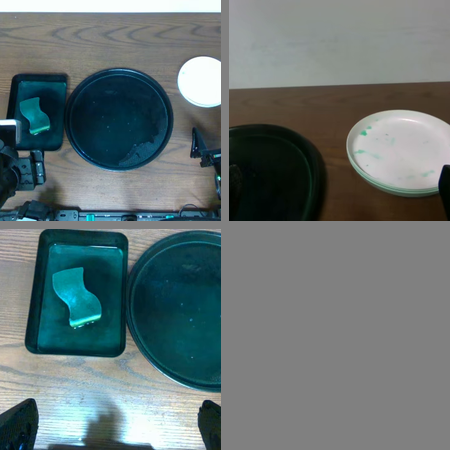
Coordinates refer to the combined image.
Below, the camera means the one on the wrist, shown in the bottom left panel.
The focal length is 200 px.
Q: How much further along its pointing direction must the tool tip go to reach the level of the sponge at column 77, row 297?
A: 322 mm
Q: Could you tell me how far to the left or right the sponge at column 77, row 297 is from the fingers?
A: left: 83 mm
